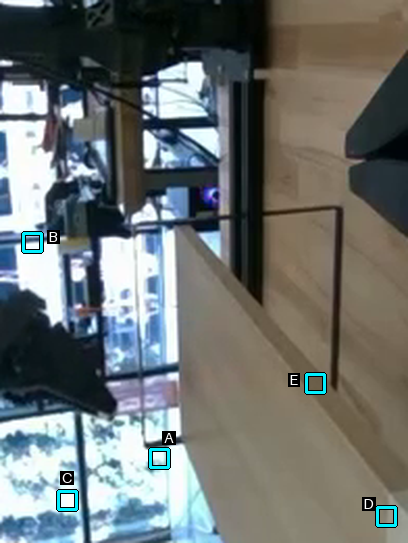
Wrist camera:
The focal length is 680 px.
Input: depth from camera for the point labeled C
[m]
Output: 4.40 m from the camera.
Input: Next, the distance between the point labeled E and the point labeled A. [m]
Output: I get 4.37 m.
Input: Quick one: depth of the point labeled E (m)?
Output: Its depth is about 0.30 m.
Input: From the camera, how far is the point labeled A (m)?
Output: 4.50 m, roughly.
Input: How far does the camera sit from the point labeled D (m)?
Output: The camera is 0.23 m from the point labeled D.
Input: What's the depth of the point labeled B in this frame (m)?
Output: The depth is 3.78 m.
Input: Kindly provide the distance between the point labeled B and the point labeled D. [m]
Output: Roughly 3.70 m in a straight line.
